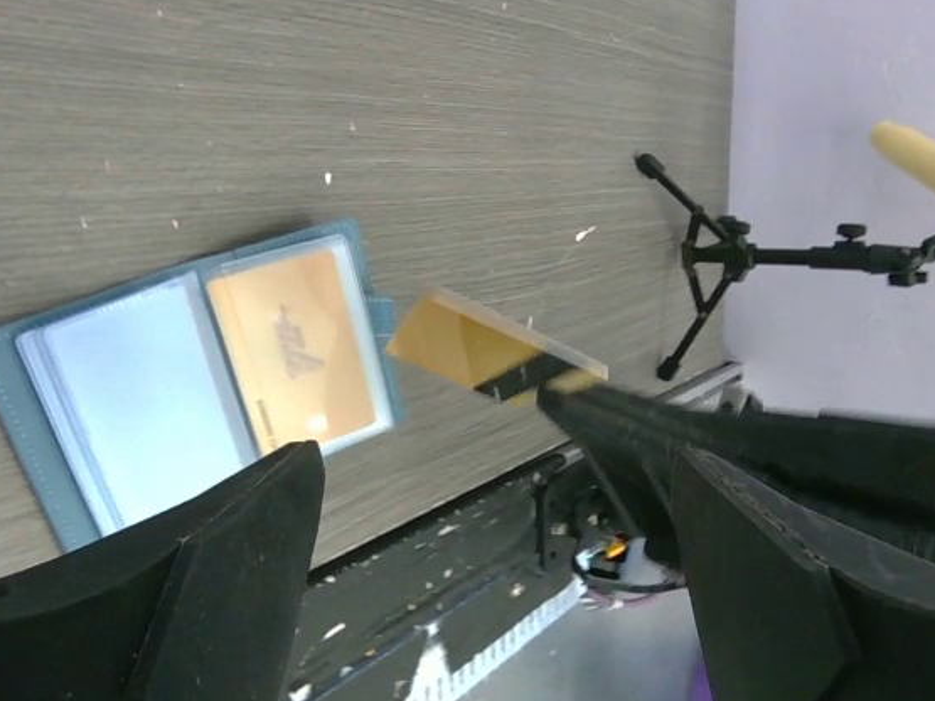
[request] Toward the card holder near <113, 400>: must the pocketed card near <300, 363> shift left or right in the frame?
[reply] left
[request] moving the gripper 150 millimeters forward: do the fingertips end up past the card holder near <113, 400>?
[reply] Yes.
